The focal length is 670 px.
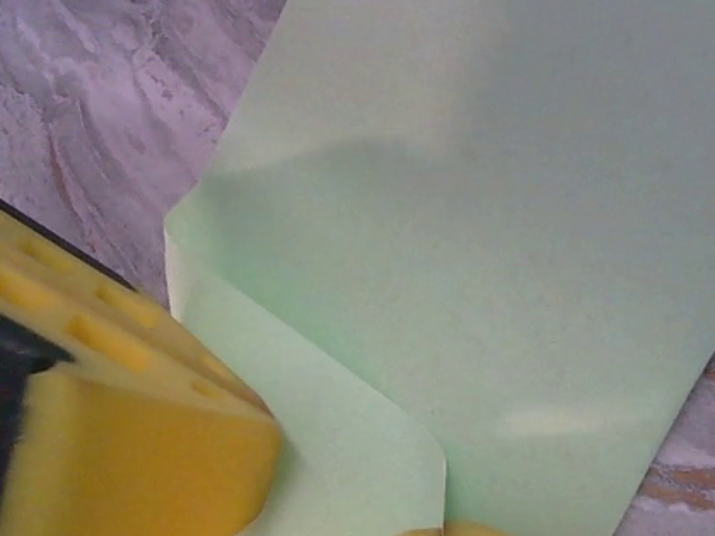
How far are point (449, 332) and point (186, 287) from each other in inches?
2.20

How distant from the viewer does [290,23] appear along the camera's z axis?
0.132m

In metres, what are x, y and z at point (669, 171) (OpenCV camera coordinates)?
(0.044, -0.014, 0.090)

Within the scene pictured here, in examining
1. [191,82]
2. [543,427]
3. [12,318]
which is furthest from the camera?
[191,82]

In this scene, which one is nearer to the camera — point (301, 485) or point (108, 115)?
point (301, 485)

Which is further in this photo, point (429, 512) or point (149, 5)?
point (149, 5)

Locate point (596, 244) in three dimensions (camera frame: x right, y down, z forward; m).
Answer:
(0.035, -0.003, 0.093)

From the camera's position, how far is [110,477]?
73 millimetres

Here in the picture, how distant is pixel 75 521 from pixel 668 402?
73mm

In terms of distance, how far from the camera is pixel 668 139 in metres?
0.091

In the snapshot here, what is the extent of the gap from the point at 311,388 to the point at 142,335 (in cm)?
3.1

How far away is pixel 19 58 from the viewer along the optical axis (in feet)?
0.578

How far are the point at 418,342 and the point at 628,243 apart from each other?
0.035m

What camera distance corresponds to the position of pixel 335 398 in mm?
111

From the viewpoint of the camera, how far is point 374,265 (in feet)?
0.367

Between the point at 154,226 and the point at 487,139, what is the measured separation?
0.072m

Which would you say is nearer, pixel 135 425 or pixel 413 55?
pixel 135 425

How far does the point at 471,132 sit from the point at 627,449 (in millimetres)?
54

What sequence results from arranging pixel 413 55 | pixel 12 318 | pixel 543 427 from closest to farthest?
pixel 12 318
pixel 543 427
pixel 413 55

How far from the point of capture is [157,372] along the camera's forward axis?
0.084 metres

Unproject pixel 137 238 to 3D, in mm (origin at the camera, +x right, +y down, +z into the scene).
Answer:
(-45, -6, 144)

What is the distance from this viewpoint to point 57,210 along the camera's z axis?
6.24 inches

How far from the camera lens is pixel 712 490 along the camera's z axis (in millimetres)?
80
